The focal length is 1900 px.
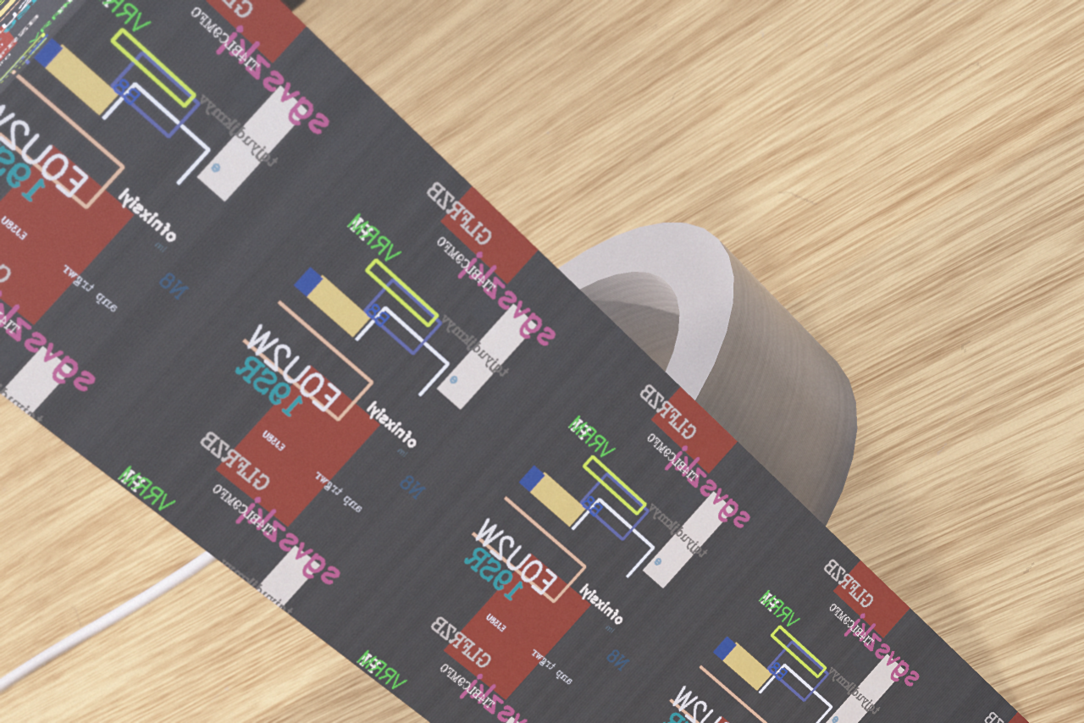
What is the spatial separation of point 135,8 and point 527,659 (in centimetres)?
12.2

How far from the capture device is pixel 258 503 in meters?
0.288

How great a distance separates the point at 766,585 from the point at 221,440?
0.099m

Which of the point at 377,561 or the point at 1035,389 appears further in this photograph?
the point at 1035,389

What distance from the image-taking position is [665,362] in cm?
49.7

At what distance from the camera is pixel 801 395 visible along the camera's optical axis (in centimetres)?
43.6

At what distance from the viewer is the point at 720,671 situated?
12.86 inches

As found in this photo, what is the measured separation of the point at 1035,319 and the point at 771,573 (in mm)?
136

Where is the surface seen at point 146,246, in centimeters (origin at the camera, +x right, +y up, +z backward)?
(-5.6, 1.6, -27.1)

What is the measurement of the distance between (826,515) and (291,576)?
6.90 inches

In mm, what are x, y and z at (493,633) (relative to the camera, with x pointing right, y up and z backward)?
(-8, -44, -309)

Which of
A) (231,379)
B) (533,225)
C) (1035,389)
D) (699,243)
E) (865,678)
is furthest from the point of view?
(533,225)

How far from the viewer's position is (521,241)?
0.291m

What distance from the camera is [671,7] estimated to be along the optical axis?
686 mm

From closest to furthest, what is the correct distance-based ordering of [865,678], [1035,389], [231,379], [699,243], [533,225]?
[231,379], [865,678], [1035,389], [699,243], [533,225]

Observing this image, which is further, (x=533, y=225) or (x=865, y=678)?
(x=533, y=225)

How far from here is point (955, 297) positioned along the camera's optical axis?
1.497ft

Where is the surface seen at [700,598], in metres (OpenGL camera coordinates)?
(0.027, -0.040, -0.321)

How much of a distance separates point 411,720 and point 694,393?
14.1cm

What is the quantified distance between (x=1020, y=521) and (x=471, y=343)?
15.2 centimetres

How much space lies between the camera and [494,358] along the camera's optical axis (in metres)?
0.295

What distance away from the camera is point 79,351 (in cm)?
27.2
